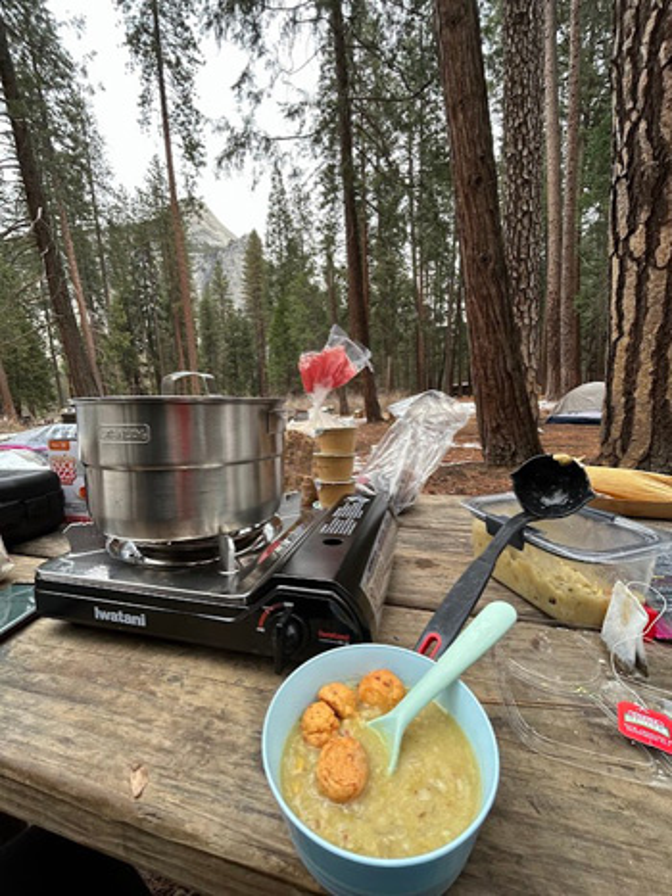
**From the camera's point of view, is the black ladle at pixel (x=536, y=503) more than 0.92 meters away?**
No

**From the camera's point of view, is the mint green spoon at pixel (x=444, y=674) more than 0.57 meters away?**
No

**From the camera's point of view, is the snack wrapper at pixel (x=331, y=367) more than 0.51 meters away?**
Yes

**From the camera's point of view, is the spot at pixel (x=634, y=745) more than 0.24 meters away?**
Yes

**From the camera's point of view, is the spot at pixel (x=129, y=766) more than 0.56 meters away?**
No

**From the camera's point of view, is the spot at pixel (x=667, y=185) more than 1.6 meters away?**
No

